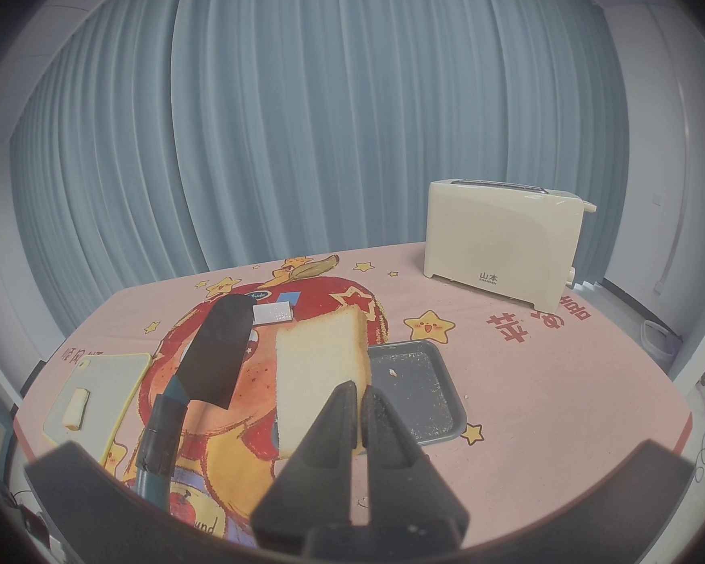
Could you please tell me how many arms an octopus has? Eight arms
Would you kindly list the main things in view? Toaster, bread slice, knife, tray, cutting board, curtain, tablecloth
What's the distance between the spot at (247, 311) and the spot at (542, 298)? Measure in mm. Measured in 3D, the distance from the spot at (247, 311) to the spot at (542, 298) is 406 millimetres.
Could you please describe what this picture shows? A robotic gripper is at a slice of bread above a table with a colourful pink cloth, with a knife, a dark tray, a small board and a cream toaster around it and a blue curtain behind.
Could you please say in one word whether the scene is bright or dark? Bright
